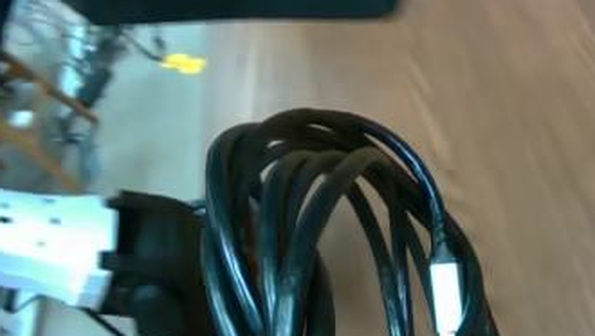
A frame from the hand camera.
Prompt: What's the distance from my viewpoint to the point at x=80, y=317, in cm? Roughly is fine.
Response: approximately 173 cm

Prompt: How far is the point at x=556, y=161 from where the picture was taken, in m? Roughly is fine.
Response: approximately 0.49 m

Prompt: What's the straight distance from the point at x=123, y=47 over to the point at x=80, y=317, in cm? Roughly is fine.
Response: approximately 137 cm

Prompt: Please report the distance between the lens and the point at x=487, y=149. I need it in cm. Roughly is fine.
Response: approximately 52 cm

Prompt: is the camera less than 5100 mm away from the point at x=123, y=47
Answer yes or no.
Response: yes

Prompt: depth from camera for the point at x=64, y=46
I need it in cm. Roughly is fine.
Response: approximately 285 cm

